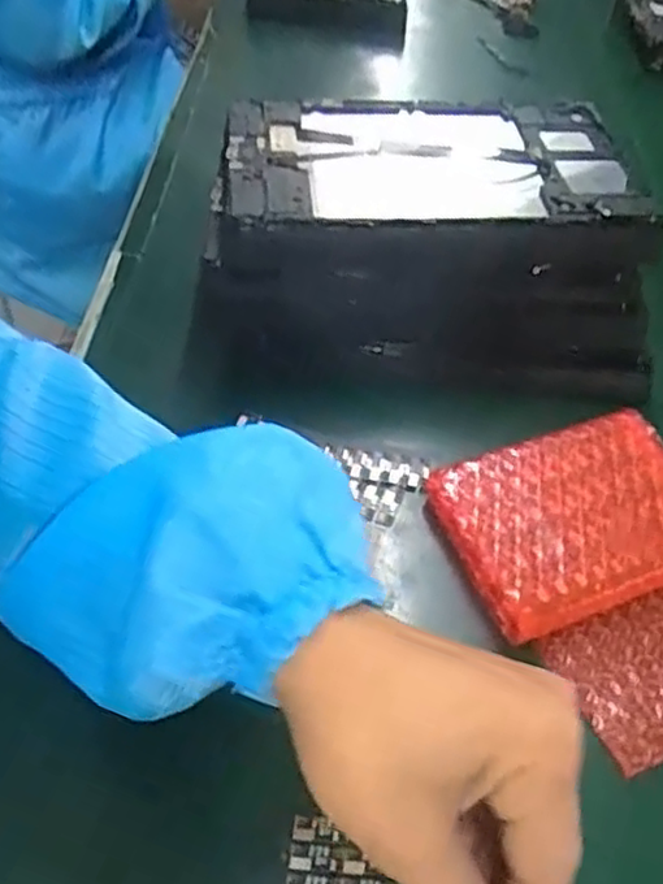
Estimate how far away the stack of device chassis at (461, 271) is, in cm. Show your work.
Opposite edges: (211, 205), (661, 247)
Actual span ≈ 27.7 cm
Apparent span = sqrt((661 - 211)^2 + (247 - 205)^2) = 452 px
Focal length ≈ 810 px
Distance = focal length * actual span / apparent span = 810 * 27.7 / 452 = 49.6 cm
